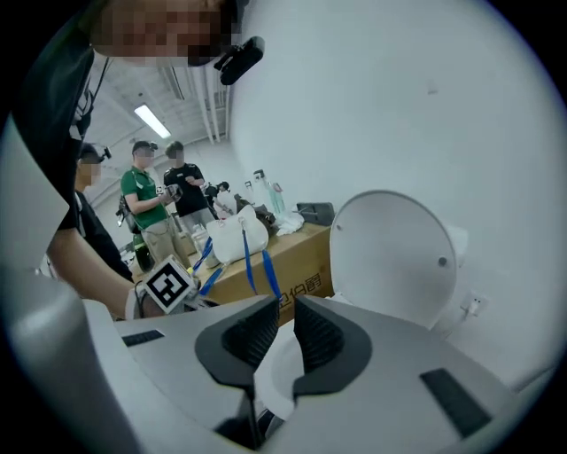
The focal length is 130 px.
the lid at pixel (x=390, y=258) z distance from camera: 26.6 cm
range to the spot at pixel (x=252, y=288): 48.6 cm
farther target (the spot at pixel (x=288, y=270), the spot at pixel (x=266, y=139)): the spot at pixel (x=266, y=139)
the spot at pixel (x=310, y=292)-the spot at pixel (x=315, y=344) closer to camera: the spot at pixel (x=315, y=344)
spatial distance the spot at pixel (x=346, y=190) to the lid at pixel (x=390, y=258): 42.7 cm
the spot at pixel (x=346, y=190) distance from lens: 60.8 cm
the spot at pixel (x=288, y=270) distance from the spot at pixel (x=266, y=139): 124.8 cm
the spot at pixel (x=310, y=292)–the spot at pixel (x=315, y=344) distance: 59.9 cm
